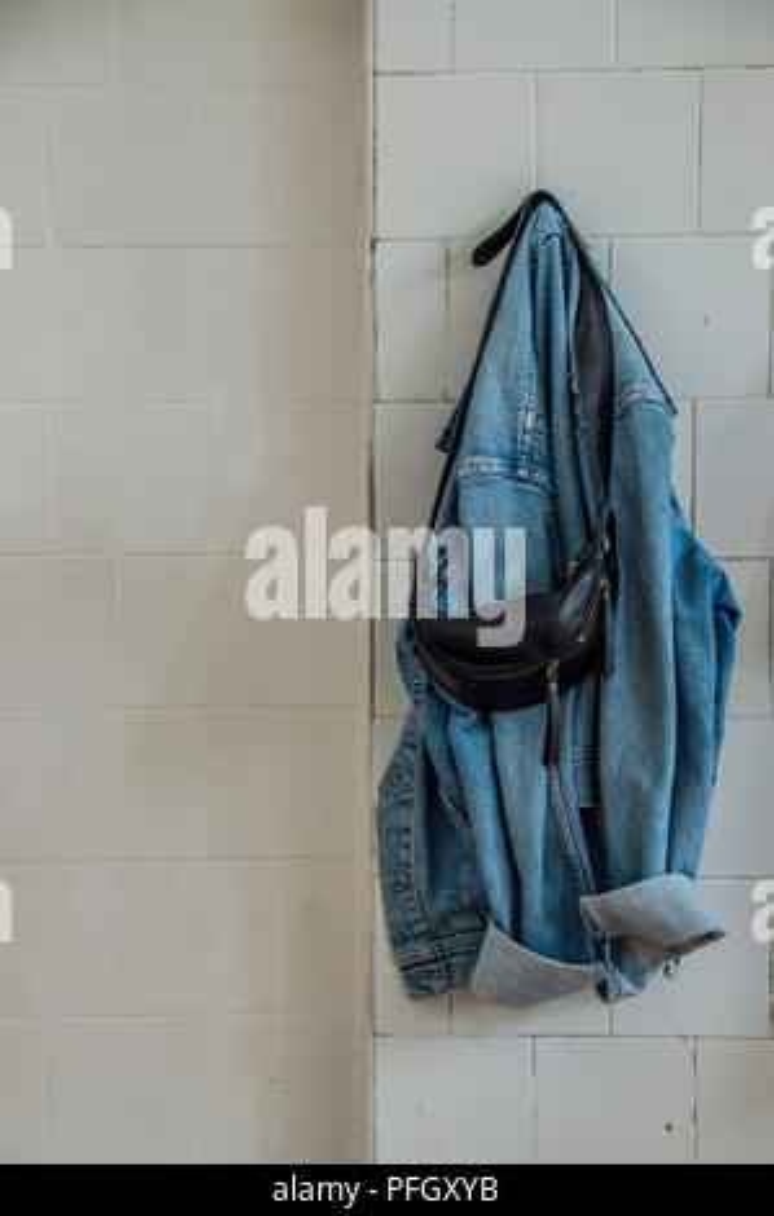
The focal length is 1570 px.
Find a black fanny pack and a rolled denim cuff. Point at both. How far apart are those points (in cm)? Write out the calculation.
Black fanny pack: at (586, 575), depth: about 144.4 cm
Rolled denim cuff: at (653, 919), depth: about 144.8 cm
Offset in the image plane: about 32.4 cm
Depth offset = 144.8 - 144.4 = 0.4 cm
Total distance = sqrt(offset in the image plane^2 + depth offset^2) = sqrt(32.4^2 + 0.4^2) = 32.4 cm
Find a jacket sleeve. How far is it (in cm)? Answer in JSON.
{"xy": [658, 707], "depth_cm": 145.8}
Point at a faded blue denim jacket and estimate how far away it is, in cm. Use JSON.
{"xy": [627, 738], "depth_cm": 146.6}
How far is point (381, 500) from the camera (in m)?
1.58
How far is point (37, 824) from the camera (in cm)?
174.2
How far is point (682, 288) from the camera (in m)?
1.56
